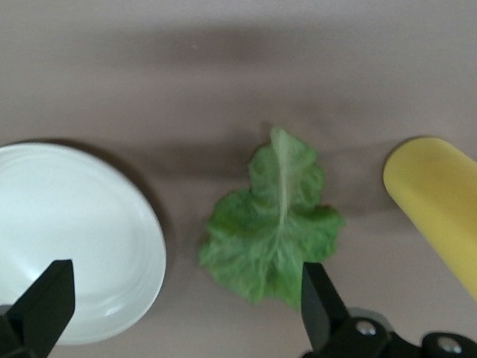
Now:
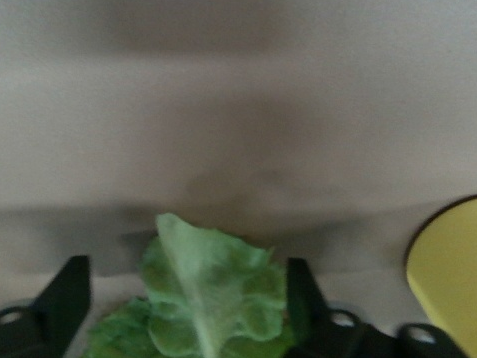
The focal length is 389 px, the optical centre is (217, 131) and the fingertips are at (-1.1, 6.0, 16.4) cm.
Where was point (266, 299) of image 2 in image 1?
[312, 183]
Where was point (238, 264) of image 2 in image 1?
[302, 158]
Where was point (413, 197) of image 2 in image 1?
[386, 136]
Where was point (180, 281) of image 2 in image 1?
[278, 161]
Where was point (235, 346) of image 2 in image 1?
[295, 208]
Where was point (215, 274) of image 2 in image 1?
[292, 160]
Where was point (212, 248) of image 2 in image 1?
[292, 145]
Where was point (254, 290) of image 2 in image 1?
[307, 176]
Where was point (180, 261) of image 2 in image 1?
[280, 149]
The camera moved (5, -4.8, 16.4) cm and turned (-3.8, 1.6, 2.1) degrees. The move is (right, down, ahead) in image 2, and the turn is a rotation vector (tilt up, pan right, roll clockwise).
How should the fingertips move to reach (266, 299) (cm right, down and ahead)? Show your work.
Match in image 1: (312, 183)
Lens distortion: small
With the camera's turn undone = (312, 183) rotated by (3.8, -1.6, -2.1) degrees = (301, 153)
Disparity in y = 153 - 299 = -146 px
Pixels from centre = 153 - 131 = 22 px
Depth = (focal length × move down - pixels from centre × move ahead) / disparity = (389 × (-4.8) - 22 × 16.4) / (-146) = (-1867.2 - 360.8) / (-146) = -2228 / (-146) = 15.3 cm
Right of the camera = (x - centre x) × depth / focal length = (266 - 217) × 15.3 / 389 = 1.9 cm
Down from the camera = (y - centre y) × depth / focal length = (299 - 131) × 15.3 / 389 = 6.6 cm
From the fingertips = (right, down, depth) - fingertips = (1.9, 6.6, 15.3) - (-1.1, 6.0, 16.4) = (3.0, 0.6, -1.1) cm
Between the fingers? maybe
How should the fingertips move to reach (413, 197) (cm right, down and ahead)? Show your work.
Match in image 1: (386, 136)
Lens distortion: small
With the camera's turn undone = (386, 136) rotated by (3.8, -1.6, -2.1) degrees = (373, 104)
Disparity in y = 104 - 197 = -93 px
Pixels from centre = 104 - 131 = -27 px
Depth = (focal length × move down - pixels from centre × move ahead) / disparity = (389 × (-4.8) - (-27) × 16.4) / (-93) = (-1867.2 - (-442.8)) / (-93) = -1424.4 / (-93) = 15.3 cm
Right of the camera = (x - centre x) × depth / focal length = (413 - 217) × 15.3 / 389 = 7.7 cm
Down from the camera = (y - centre y) × depth / focal length = (197 - 131) × 15.3 / 389 = 2.6 cm
From the fingertips = (right, down, depth) - fingertips = (7.7, 2.6, 15.3) - (-1.1, 6.0, 16.4) = (8.8, -3.4, -1.1) cm
Between the fingers? no
